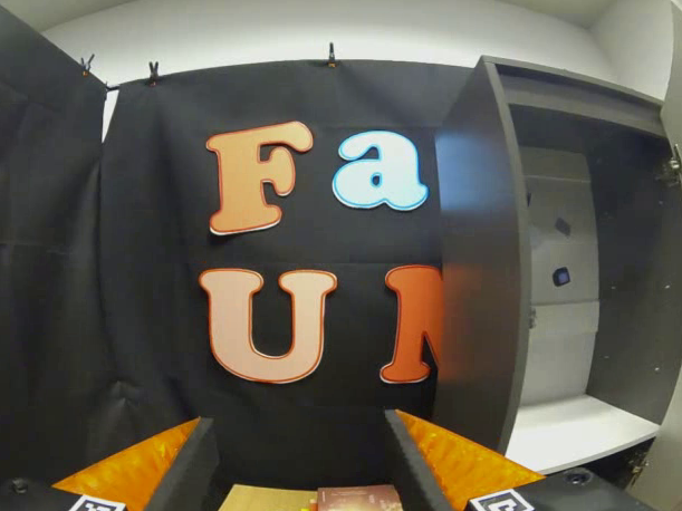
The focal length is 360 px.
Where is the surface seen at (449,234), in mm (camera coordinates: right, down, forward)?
(203, -43, 645)

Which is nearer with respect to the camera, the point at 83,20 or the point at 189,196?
the point at 189,196

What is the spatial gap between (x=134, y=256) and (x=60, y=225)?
239 millimetres

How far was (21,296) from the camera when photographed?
0.509 m

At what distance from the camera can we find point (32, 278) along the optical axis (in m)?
0.553

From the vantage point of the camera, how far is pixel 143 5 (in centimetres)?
107.9

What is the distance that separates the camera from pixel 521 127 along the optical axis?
55.9 centimetres

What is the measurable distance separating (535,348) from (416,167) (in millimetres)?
567

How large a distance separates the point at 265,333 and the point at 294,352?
0.295ft

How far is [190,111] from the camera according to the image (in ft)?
3.055

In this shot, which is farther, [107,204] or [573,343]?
[107,204]

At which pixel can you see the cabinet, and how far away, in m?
(553, 277), 0.685 m

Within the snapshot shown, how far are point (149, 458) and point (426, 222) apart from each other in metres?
0.833

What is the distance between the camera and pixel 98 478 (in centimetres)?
7.5

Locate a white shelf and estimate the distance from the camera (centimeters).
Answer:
(569, 430), 47.7 centimeters

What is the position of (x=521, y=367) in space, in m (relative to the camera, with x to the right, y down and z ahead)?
(0.219, 0.148, 0.367)

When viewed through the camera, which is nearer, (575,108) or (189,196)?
(575,108)

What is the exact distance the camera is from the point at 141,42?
3.314ft

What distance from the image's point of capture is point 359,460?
2.616 feet
